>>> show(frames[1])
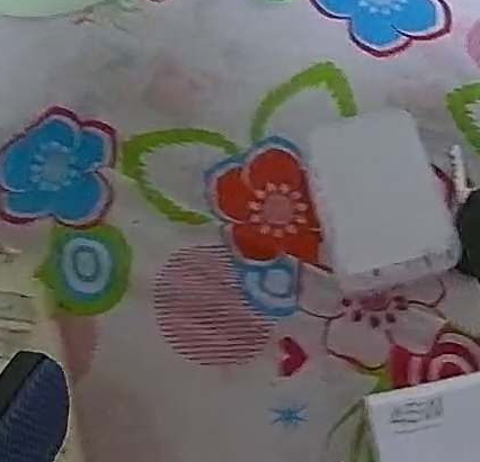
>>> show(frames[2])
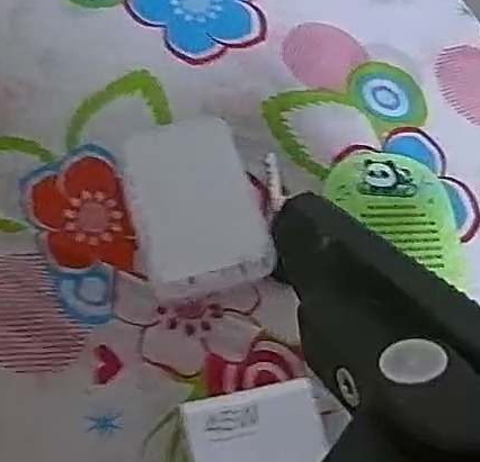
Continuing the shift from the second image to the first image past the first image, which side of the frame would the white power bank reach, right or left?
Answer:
Right.
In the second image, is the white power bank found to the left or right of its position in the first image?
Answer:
Left.
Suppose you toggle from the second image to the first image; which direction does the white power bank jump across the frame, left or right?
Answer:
Right.
